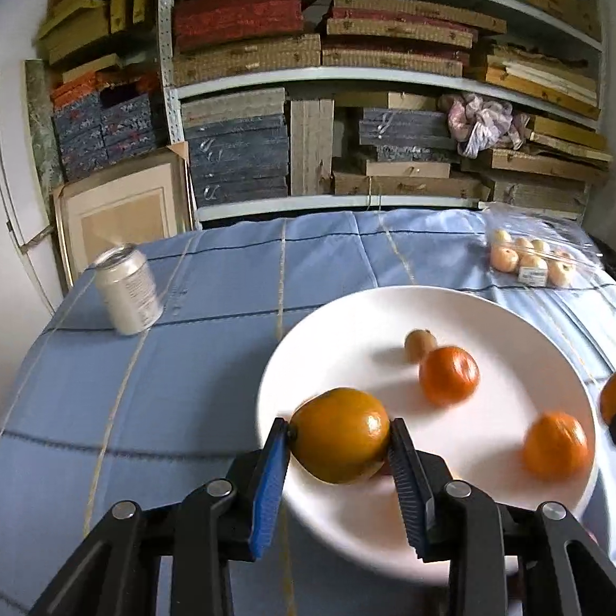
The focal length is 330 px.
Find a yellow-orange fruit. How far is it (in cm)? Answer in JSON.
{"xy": [340, 434], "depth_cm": 10.8}
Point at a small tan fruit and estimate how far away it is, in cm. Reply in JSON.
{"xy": [418, 345], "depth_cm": 27.1}
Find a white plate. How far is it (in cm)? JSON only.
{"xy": [339, 333], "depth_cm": 28.6}
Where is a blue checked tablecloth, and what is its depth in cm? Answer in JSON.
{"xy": [89, 392], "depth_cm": 25.8}
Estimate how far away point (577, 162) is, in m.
1.032
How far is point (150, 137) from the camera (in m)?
0.961
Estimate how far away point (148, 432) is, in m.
0.235
